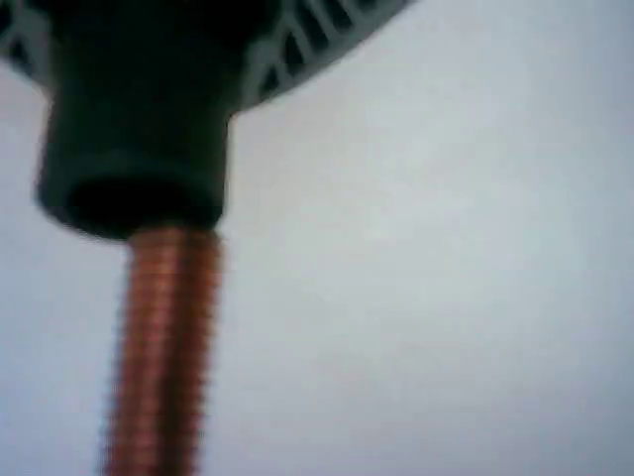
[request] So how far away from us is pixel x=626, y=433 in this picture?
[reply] I'd estimate 0.201 metres.
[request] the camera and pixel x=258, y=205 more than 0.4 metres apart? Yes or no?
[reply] No.
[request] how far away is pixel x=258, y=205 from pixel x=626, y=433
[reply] ~0.208 metres
